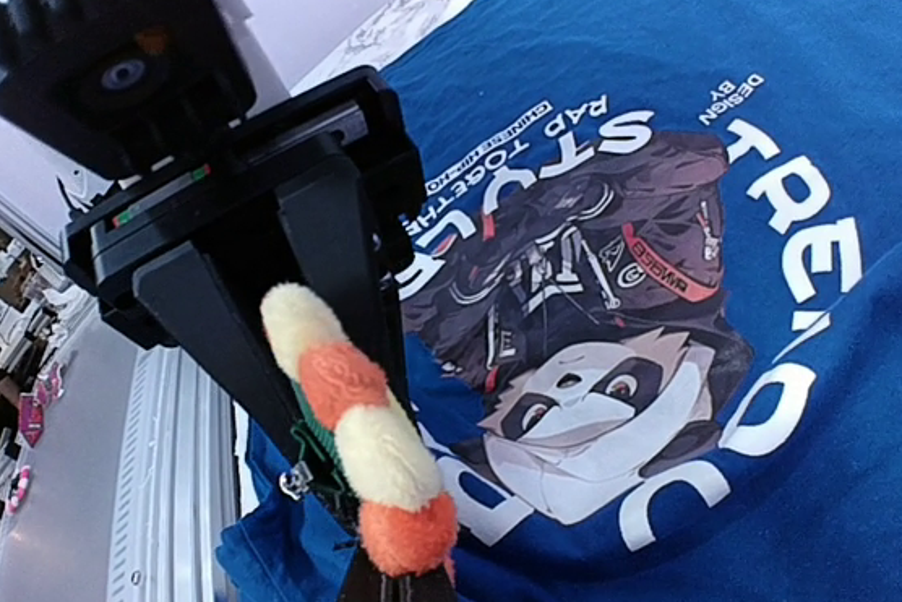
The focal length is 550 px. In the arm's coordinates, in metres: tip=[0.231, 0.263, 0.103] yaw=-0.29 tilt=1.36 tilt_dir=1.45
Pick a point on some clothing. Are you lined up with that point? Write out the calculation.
Clothing: at (654, 325)
Spot straight below the gripper: (545, 595)
Offset right in the image ≈ 0.052 m
Offset up in the image ≈ 0.077 m
Image right, in the arm's axes = (cos(yaw), sin(yaw)) = (cos(-0.29), sin(-0.29)) = (0.958, -0.286)
Image up, in the arm's axes = (-sin(yaw), cos(yaw)) = (0.286, 0.958)
Move = offset right × image right + offset up × image up = 0.052 × (0.958, -0.286) + 0.077 × (0.286, 0.958) = (0.072, 0.059) m
Goal = tip + move = (0.231, 0.263) + (0.072, 0.059) = (0.303, 0.322) m
Length of the move = √(0.072² + 0.059²) = 0.093 m
Lined up (within 0.02 m)? 0.093 ≥ 0.02, so no
